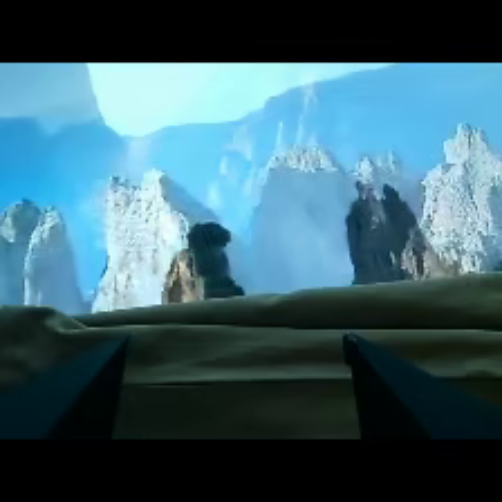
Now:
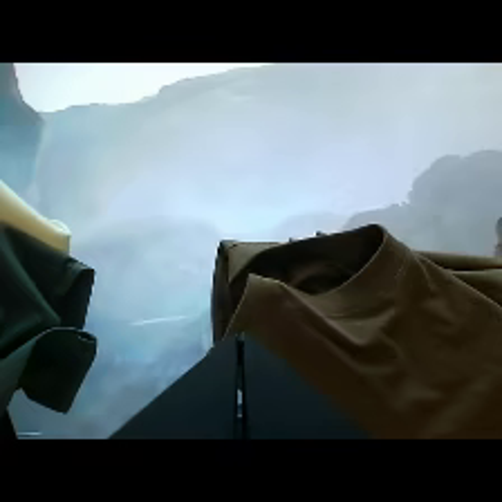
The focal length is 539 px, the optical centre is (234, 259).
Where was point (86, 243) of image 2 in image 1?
out of view
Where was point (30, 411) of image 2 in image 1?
out of view
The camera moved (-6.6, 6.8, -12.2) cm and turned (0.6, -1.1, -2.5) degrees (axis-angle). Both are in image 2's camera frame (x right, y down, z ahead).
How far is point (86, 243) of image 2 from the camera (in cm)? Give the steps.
In image 1: out of view, so can't triangulate
Depth: about 49.5 cm
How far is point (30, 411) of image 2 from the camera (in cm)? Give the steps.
In image 1: out of view, so can't triangulate
Depth: about 46.3 cm
